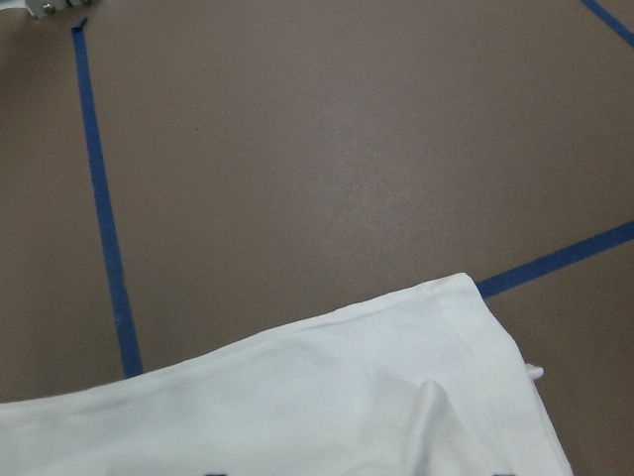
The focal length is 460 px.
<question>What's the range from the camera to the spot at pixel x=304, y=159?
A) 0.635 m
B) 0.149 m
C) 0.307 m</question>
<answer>C</answer>
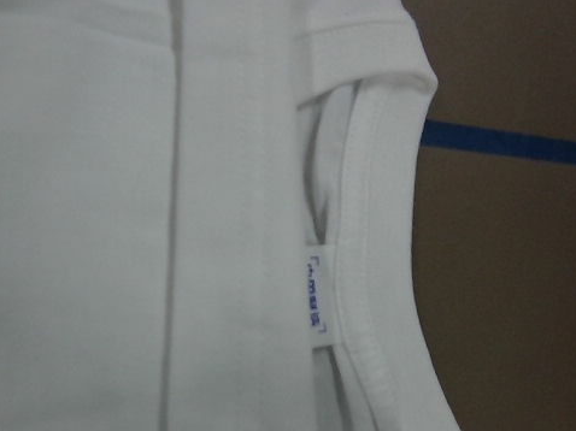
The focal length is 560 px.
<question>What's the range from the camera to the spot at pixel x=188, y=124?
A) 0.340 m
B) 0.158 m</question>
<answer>B</answer>
